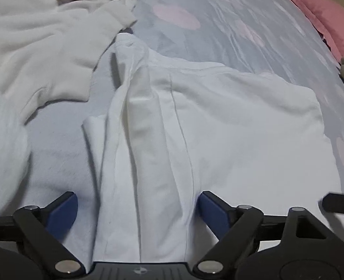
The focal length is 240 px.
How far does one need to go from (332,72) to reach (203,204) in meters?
0.676

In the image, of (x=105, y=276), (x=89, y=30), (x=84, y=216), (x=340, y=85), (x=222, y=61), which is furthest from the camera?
(x=340, y=85)

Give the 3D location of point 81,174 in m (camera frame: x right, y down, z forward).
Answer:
(-0.057, 0.022, 0.149)

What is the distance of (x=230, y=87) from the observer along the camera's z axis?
23.7 cm

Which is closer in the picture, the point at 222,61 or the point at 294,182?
the point at 294,182

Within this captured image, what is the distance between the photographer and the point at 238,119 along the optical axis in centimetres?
22.0

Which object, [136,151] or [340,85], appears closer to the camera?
[136,151]

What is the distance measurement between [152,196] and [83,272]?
7.2 centimetres

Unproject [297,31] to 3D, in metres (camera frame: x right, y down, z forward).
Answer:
(0.400, -0.330, 0.643)

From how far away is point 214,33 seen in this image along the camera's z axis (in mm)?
338

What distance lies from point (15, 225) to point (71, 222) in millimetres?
47

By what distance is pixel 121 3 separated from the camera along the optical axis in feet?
0.800

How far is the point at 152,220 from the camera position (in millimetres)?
128

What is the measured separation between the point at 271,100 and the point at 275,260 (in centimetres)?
22.0

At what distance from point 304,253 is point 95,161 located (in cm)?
12.6

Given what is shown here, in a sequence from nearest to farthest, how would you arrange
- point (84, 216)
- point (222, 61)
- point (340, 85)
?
point (84, 216)
point (222, 61)
point (340, 85)

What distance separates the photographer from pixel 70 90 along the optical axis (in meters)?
0.171

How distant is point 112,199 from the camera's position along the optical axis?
12.9cm

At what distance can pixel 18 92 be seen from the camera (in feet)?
0.482

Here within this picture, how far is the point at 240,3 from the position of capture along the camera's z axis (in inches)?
20.43

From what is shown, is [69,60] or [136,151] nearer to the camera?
[136,151]

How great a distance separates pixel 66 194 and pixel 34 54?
0.117m

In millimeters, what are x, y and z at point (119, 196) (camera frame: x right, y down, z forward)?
(-28, 31, 131)
